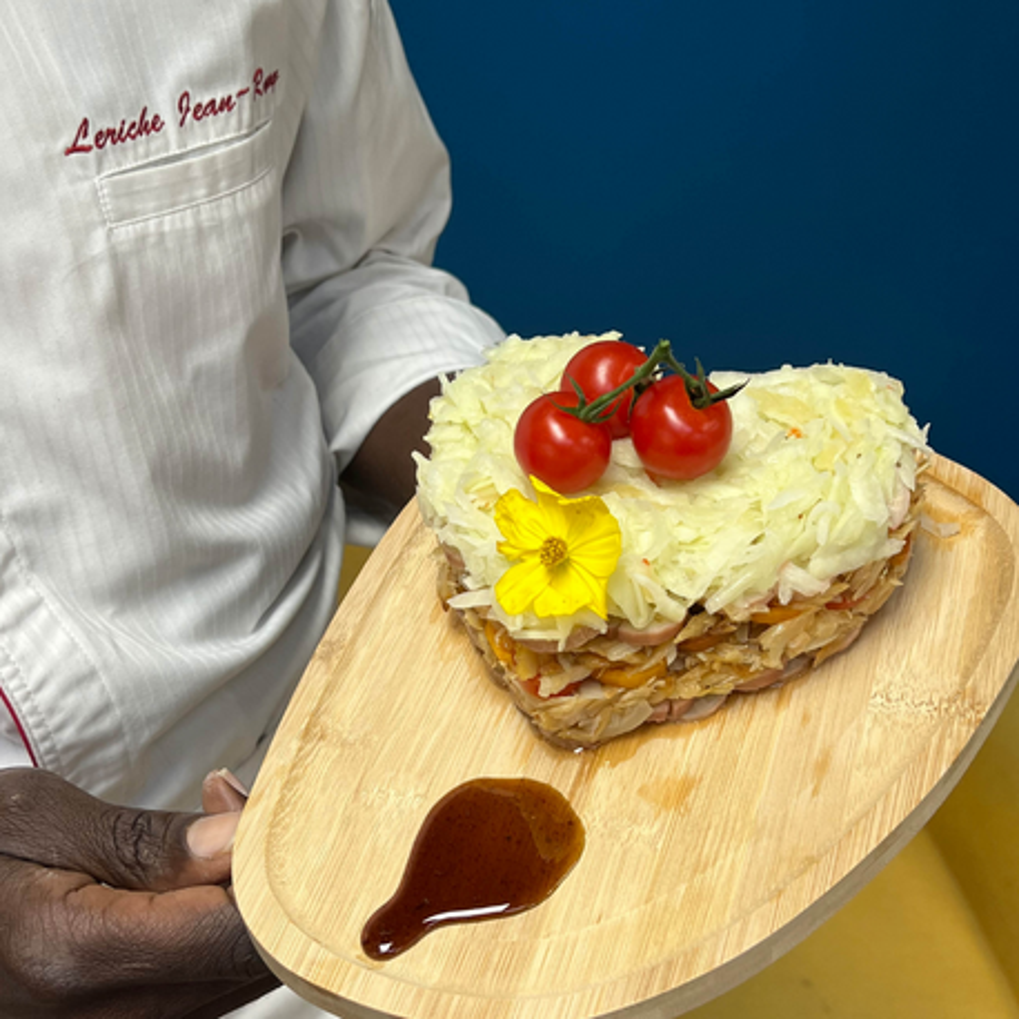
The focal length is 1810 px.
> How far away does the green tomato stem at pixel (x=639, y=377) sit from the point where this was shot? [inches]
20 inches
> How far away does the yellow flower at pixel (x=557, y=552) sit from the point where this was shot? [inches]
20 inches
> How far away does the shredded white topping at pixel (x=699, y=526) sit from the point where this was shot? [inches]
21 inches
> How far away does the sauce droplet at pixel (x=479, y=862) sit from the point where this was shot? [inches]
20 inches
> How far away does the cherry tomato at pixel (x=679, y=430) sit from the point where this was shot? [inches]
20 inches
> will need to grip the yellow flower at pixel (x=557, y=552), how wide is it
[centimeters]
4 centimeters
